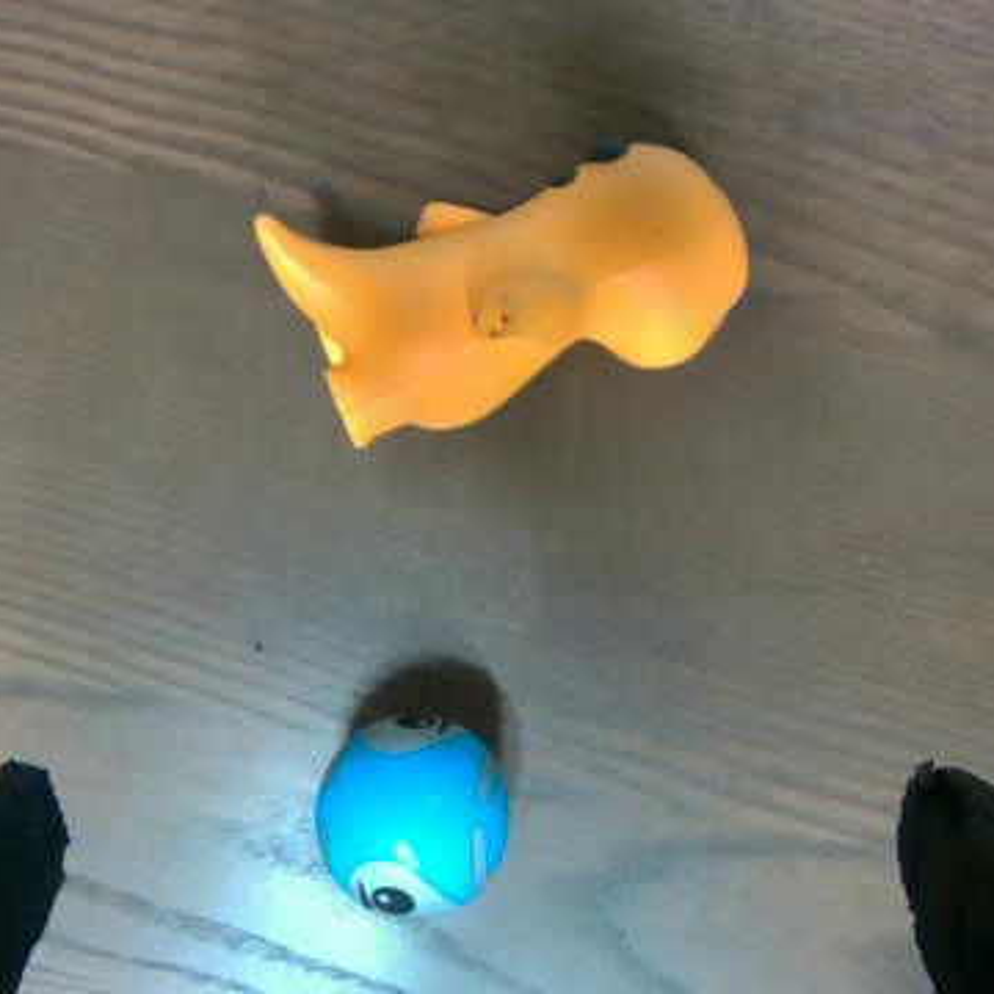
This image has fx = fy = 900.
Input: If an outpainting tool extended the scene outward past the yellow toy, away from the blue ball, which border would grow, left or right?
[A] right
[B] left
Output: A
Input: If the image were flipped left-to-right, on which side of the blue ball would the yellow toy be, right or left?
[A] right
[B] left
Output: B
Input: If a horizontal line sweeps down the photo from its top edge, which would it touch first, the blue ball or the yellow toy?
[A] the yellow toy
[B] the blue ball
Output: A
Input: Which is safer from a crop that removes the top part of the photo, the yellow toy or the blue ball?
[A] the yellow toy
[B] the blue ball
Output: B
